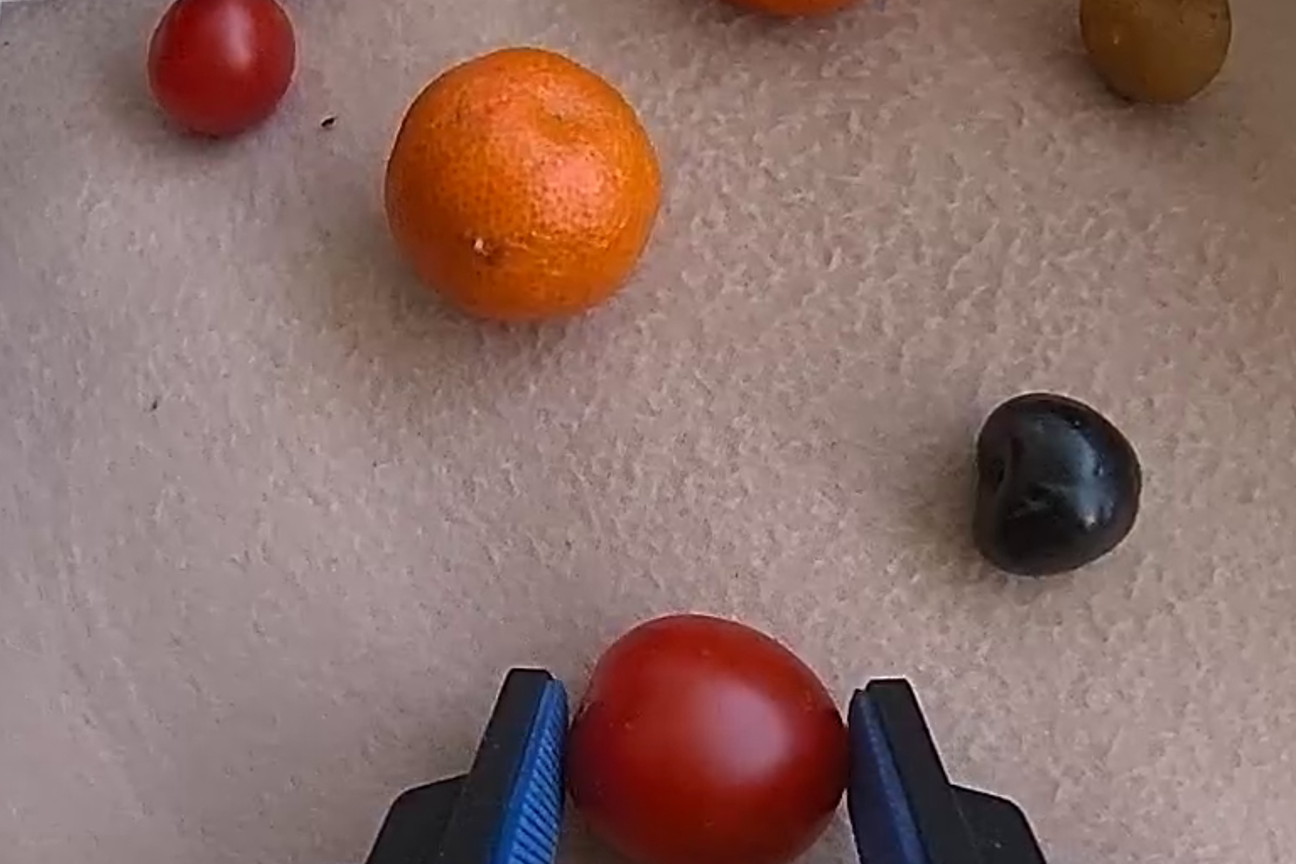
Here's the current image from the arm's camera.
Side to side, the width of the orange @ (x=522, y=172) is about 3.5 cm.
The dark fruit @ (x=1057, y=469) lies at a distance from the orange @ (x=522, y=172) of about 7.6 cm.
